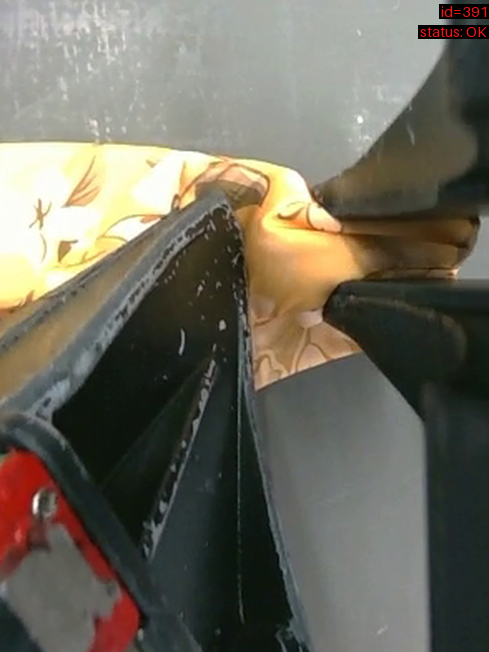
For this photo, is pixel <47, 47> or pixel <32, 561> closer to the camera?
Pixel <32, 561>

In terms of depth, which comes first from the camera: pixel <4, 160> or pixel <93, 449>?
Pixel <93, 449>

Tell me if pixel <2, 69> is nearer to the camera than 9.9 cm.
No

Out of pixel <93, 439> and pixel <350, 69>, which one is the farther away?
Pixel <350, 69>

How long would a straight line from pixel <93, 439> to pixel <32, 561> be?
Approx. 3.1 cm

